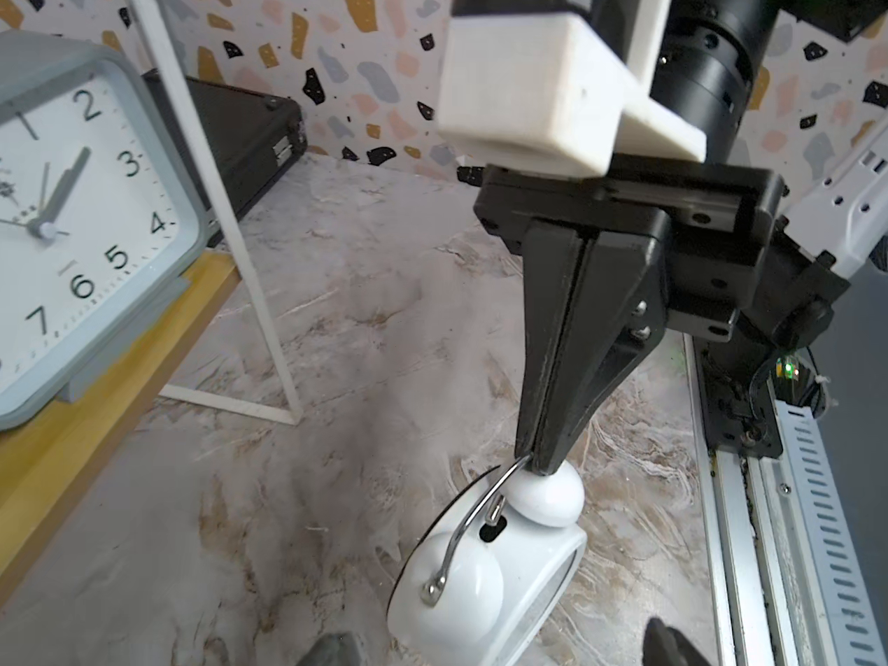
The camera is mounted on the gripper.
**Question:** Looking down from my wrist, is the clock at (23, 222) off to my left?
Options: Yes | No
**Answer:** Yes

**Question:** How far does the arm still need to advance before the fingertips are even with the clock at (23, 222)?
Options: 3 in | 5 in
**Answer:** 5 in

